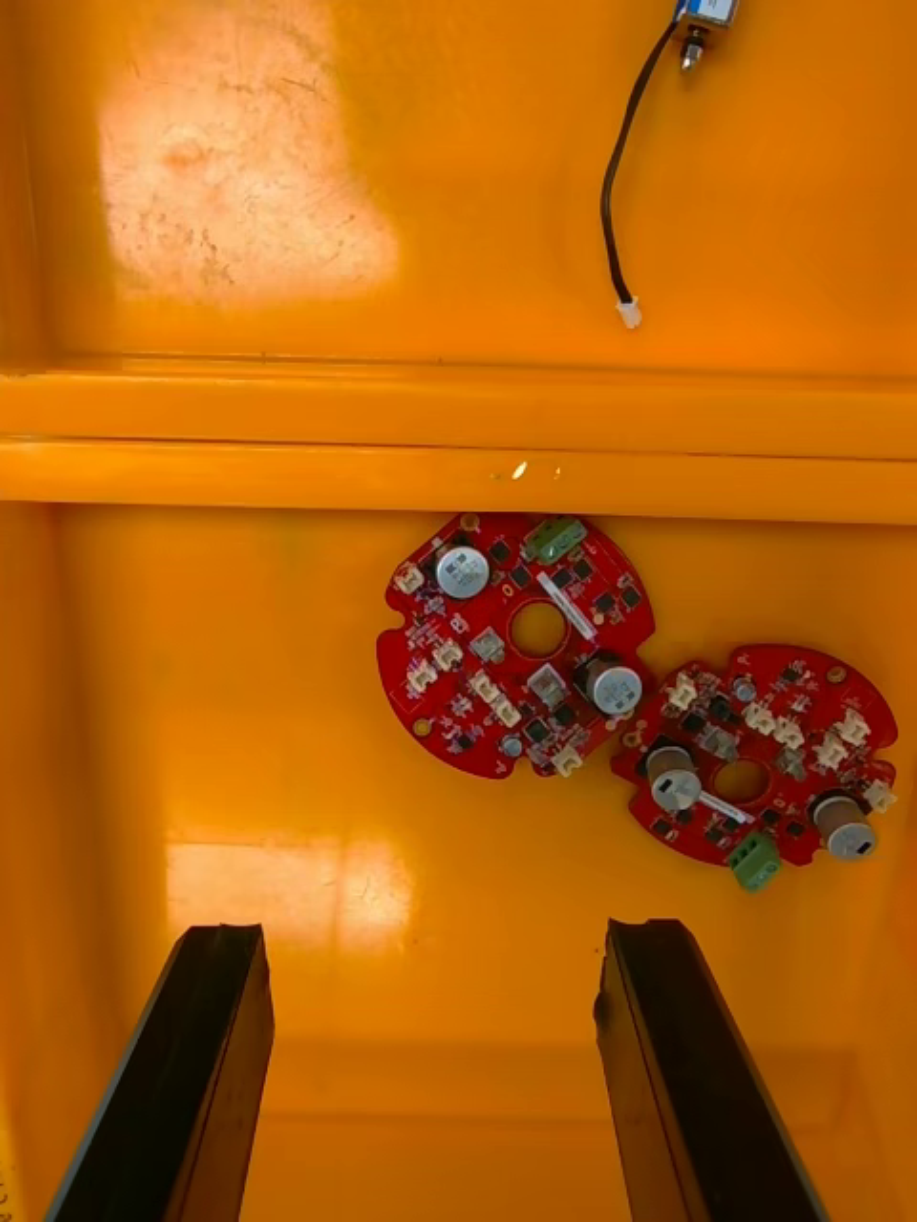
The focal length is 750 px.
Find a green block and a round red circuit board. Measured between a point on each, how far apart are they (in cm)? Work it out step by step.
Green block: pixel (755, 860), depth: about 26.0 cm
Round red circuit board: pixel (463, 684), depth: about 24.6 cm
Difference across the image: about 12.1 cm
Depth difference = 26.0 - 24.6 = 1.4 cm
Total distance = sqrt(difference across the image^2 + depth difference^2) = sqrt(12.1^2 + 1.4^2) = 12.2 cm
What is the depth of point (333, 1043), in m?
0.301
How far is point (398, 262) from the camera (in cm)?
22.3
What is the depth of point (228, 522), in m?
0.243
